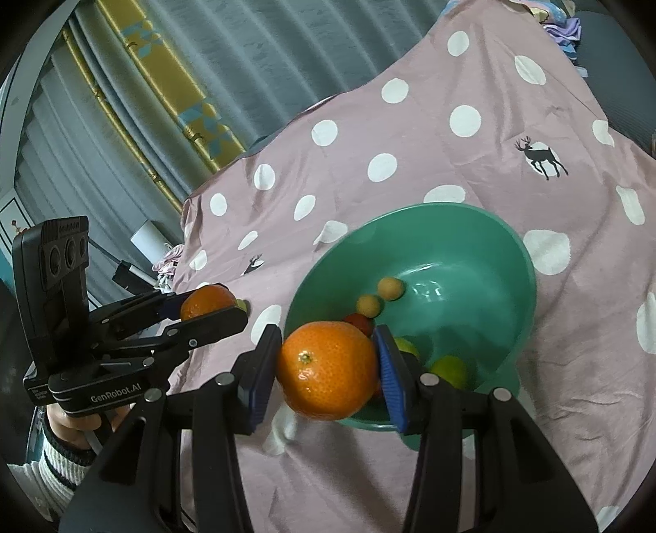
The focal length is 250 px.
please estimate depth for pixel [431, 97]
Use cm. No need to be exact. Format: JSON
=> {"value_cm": 40}
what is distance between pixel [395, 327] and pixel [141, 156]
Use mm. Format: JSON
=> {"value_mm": 1382}
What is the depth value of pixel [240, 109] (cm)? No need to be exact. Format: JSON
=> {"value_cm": 84}
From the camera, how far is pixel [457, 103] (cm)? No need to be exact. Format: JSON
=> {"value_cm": 36}
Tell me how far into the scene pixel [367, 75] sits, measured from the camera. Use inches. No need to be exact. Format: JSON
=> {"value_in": 30}
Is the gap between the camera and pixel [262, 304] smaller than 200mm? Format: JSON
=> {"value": false}
